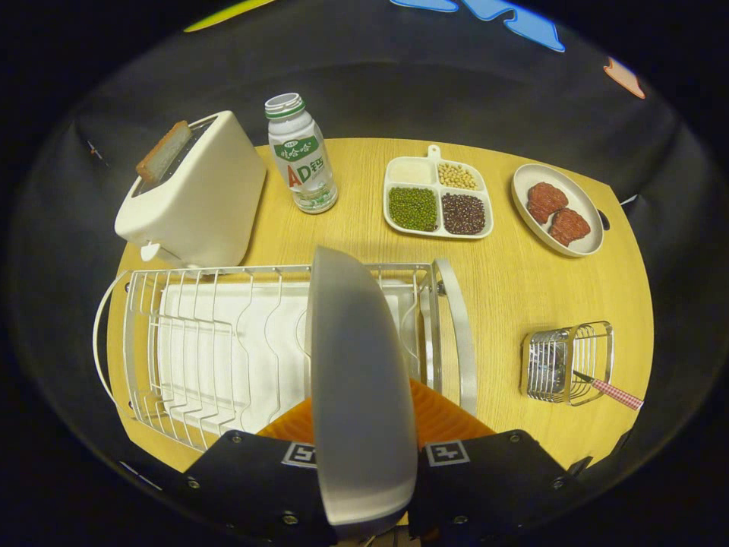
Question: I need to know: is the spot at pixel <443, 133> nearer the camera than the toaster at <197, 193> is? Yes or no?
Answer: No.

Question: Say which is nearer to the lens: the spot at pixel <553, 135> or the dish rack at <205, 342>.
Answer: dish rack at <205, 342>

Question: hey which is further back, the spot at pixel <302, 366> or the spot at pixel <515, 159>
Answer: spot at pixel <515, 159>

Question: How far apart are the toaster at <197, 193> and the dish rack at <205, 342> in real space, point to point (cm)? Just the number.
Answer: 21.5

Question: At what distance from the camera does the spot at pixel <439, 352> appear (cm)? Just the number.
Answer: 19.7

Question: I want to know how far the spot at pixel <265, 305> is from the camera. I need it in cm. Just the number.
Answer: 28.8

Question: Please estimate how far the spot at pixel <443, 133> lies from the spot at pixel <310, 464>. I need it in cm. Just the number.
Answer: 57.5

